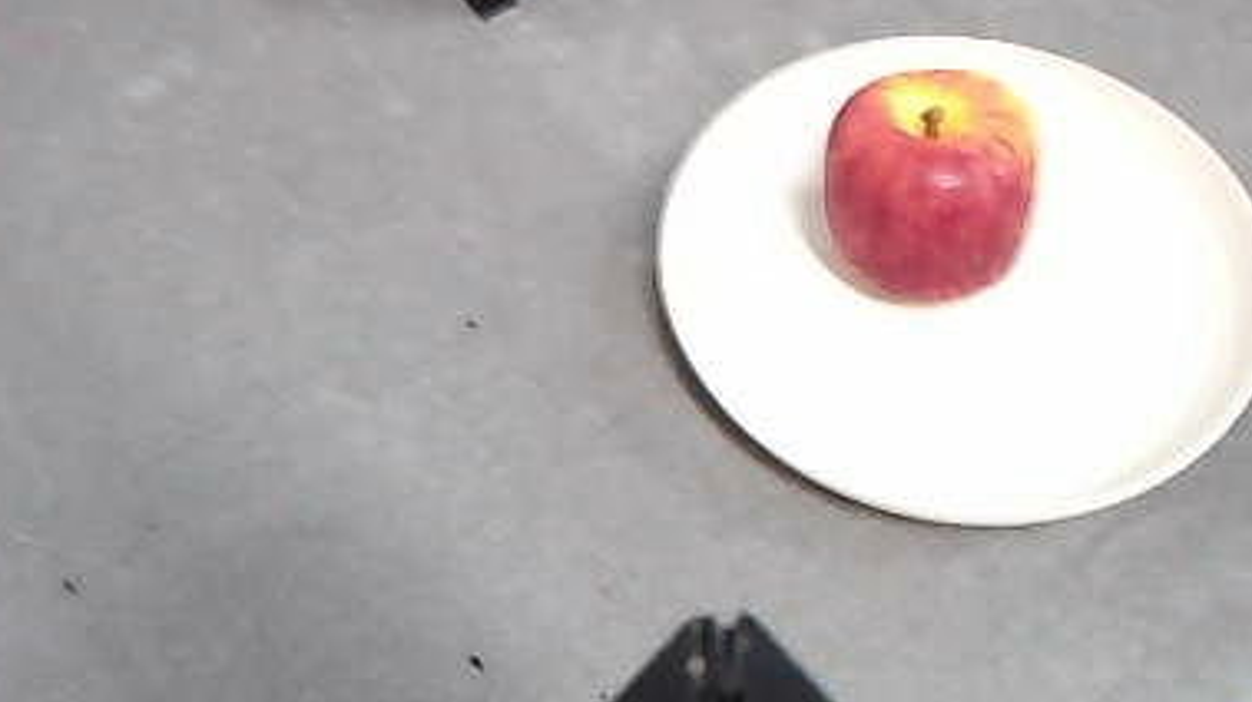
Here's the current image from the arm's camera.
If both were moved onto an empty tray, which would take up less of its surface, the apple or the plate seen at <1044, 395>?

the apple

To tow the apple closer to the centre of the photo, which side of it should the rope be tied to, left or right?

left

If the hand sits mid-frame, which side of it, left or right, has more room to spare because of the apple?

left

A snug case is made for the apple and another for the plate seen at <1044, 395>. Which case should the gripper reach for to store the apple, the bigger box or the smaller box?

the smaller box

